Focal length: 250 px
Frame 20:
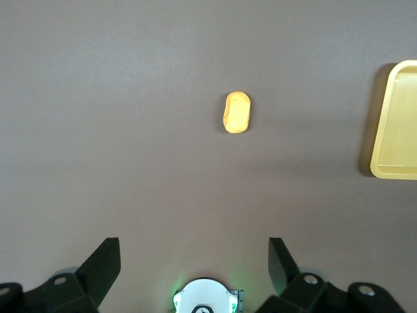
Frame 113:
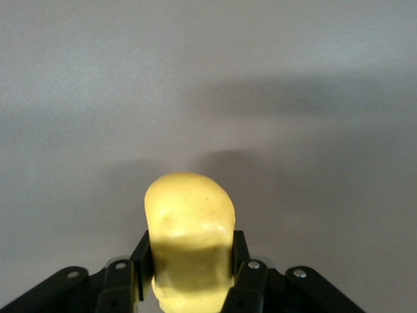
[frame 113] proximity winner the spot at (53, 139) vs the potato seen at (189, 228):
The potato seen at (189, 228).
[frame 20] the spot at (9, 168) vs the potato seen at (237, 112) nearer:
The potato seen at (237, 112).
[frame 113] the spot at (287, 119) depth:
20.6 cm.
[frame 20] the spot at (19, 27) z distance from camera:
56.6 cm.
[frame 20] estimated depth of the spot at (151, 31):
55.4 cm.
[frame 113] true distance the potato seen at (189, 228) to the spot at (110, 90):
13.2 cm.
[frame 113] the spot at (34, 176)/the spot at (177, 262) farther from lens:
The spot at (34, 176).
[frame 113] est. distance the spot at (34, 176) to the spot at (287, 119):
22.0 cm.
